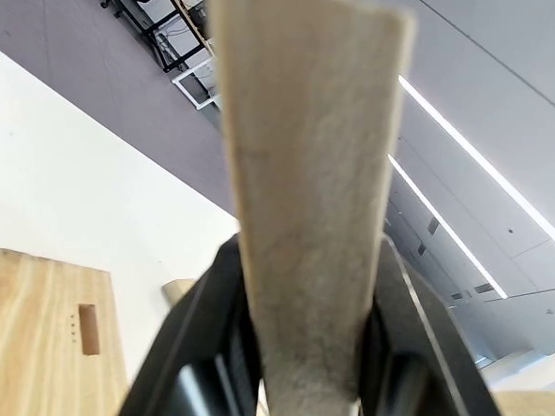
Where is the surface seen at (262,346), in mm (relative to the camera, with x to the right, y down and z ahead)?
(-3, 30, 60)

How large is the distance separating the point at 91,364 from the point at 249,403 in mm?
219

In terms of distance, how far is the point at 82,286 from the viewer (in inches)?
10.02

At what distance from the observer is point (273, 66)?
43 millimetres

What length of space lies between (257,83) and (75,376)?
25.0cm

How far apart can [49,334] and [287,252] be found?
0.772 feet

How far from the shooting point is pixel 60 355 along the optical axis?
19.8cm

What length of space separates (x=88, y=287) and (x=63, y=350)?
67mm

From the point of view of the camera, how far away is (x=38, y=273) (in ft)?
0.739

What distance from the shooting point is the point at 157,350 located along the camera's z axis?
53 mm

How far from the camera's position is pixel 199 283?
0.062 meters

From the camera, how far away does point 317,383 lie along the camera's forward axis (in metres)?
0.063

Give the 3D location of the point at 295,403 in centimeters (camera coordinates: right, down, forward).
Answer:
(0.4, 4.7, 6.6)

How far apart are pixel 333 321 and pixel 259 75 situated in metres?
0.047

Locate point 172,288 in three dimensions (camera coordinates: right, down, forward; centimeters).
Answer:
(-14.3, 11.0, 38.8)

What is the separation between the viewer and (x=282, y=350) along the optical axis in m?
0.060

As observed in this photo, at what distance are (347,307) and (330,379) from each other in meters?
0.020

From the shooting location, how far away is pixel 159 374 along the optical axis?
50 mm
